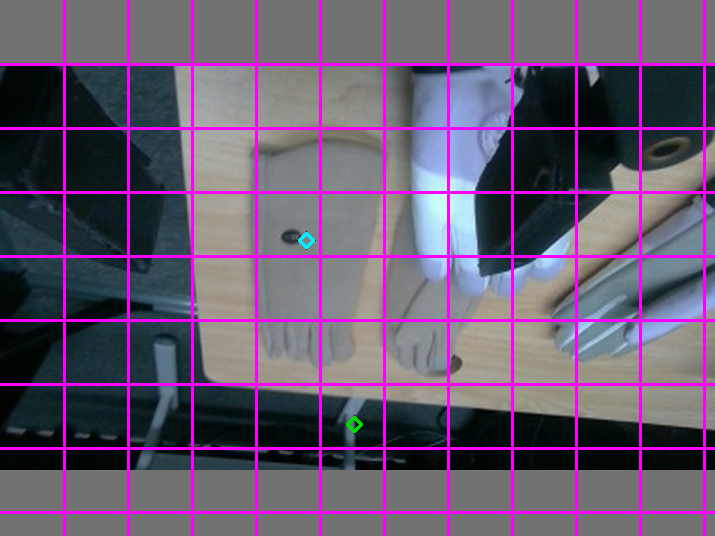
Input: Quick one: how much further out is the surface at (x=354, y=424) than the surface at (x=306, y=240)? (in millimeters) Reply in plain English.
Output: My estimate is 1609 millimeters.
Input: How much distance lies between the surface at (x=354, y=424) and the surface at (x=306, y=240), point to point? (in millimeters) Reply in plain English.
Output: 1779 millimeters or so.
